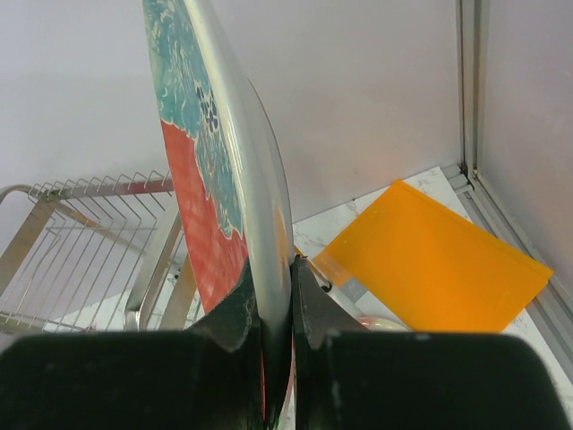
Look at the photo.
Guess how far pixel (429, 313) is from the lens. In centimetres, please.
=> 57.1 centimeters
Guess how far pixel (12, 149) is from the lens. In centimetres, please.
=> 52.3 centimeters
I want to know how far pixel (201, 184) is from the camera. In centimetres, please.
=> 23.6 centimeters
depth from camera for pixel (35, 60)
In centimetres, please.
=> 43.2 centimeters
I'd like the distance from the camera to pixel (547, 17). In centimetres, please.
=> 34.9 centimeters
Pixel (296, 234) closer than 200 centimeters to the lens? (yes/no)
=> Yes
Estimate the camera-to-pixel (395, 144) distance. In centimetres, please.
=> 64.9 centimeters
